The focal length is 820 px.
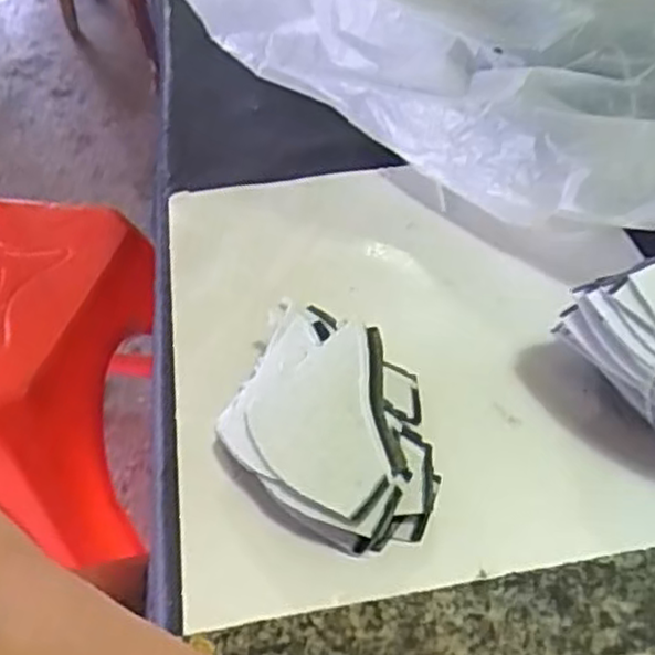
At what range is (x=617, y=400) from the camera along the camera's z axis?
1.220ft

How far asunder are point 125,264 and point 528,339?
59.8 centimetres

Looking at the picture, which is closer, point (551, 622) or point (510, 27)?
point (551, 622)

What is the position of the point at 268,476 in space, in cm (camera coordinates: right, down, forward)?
(-2.4, 6.1, 34.2)

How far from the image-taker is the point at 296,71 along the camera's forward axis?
0.56 m

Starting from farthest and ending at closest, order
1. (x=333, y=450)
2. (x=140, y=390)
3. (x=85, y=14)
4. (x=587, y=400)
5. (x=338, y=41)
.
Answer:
(x=85, y=14), (x=140, y=390), (x=338, y=41), (x=587, y=400), (x=333, y=450)

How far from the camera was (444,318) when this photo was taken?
1.388 feet

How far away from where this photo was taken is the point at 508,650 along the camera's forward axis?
0.903ft

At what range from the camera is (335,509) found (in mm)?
323

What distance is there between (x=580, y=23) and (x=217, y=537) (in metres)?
0.33

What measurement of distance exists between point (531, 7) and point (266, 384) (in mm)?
287

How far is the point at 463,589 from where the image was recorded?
0.29 metres

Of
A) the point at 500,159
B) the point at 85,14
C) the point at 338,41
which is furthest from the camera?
the point at 85,14

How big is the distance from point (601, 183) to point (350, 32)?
0.756ft

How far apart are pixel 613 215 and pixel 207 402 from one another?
215 mm

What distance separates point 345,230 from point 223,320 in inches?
3.89

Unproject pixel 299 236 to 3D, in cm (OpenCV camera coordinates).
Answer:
(-1.6, -5.4, 48.5)

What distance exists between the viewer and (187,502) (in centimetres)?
35.9

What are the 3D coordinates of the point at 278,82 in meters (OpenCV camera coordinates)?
(-0.035, -0.179, 0.592)

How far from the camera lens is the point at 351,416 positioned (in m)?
0.35

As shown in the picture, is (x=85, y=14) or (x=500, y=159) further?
(x=85, y=14)

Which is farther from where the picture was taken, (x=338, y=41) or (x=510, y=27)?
(x=338, y=41)

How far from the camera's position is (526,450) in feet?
1.22
